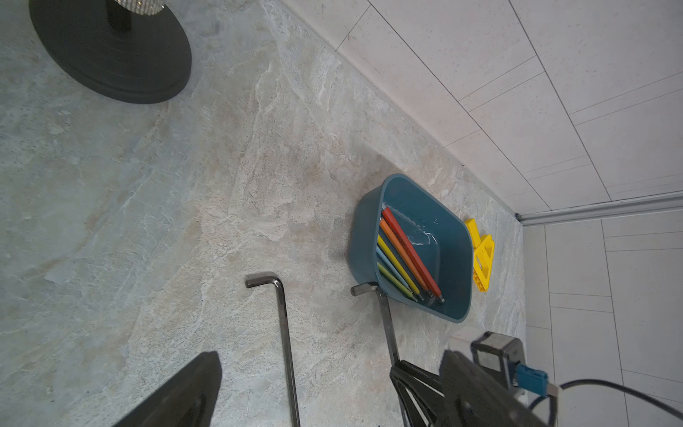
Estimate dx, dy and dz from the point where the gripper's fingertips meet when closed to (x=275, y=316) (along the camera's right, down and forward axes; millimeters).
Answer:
(-64, 48, 176)

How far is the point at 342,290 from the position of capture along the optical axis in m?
0.33

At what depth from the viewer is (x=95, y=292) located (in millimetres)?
191

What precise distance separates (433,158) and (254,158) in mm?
387

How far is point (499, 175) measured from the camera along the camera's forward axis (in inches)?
24.41

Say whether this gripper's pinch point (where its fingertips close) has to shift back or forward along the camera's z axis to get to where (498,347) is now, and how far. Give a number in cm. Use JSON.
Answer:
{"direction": "forward", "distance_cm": 11.7}

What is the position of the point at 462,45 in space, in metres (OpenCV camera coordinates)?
(0.201, -0.257, 0.366)

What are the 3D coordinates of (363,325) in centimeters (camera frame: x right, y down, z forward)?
(4.6, 13.5, 34.3)

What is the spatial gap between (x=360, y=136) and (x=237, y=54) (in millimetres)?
199

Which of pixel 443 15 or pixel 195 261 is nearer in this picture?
pixel 195 261

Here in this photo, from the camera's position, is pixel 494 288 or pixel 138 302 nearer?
pixel 138 302

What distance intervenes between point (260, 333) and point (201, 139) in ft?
0.67

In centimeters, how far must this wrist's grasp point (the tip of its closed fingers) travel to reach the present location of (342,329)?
24.1

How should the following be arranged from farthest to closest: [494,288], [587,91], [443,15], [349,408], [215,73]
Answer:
[494,288]
[587,91]
[443,15]
[349,408]
[215,73]

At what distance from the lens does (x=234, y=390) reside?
23.9 centimetres

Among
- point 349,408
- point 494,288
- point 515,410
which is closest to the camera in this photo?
point 515,410

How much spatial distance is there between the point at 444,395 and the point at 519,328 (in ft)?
2.52

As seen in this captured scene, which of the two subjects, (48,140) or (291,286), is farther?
(291,286)

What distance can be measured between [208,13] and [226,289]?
0.957 feet

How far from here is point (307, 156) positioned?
0.32m

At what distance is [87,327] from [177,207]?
0.11 m

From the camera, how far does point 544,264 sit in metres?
0.71

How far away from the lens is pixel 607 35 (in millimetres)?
321

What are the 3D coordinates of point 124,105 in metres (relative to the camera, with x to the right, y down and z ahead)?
(-0.189, -0.103, 0.218)

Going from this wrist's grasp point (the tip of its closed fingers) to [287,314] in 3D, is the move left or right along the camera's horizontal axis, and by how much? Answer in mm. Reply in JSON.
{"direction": "left", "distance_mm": 52}

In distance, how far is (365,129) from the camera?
39.8cm

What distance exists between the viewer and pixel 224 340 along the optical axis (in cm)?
23.9
